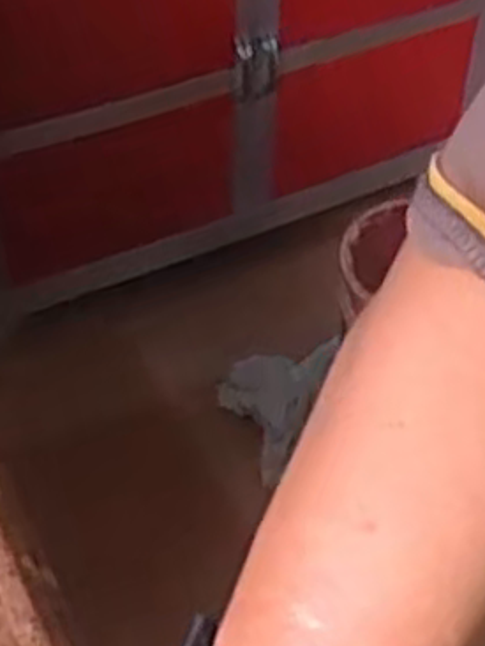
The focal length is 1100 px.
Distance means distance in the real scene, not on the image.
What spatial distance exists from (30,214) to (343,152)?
417 millimetres

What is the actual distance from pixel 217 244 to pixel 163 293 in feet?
0.317

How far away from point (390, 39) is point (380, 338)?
110.2 centimetres

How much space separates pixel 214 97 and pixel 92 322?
0.336 metres

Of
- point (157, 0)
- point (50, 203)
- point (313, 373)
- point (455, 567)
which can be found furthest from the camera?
point (313, 373)

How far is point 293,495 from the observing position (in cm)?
31.7

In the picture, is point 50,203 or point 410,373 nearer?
point 410,373

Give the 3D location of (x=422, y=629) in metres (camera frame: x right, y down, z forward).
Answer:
(0.047, 0.080, 0.291)

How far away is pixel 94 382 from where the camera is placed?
1465 millimetres

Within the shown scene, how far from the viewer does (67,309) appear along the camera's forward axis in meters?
1.392

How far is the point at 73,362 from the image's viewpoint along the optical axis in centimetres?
143.9

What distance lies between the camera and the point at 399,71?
1.382m

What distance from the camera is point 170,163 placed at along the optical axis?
4.330 ft

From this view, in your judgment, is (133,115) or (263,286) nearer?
(133,115)

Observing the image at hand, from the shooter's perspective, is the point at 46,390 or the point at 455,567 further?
the point at 46,390

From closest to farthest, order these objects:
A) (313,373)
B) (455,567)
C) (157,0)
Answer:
(455,567) → (157,0) → (313,373)

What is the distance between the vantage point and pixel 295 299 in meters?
1.532

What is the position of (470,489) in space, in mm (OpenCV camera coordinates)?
(60, 43, 289)

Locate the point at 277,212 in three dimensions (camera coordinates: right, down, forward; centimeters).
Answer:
(4.7, -14.6, 144.3)

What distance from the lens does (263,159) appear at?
1373 mm

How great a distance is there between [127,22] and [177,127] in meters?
0.169

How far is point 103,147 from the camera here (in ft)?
4.153

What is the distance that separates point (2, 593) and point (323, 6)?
951 mm
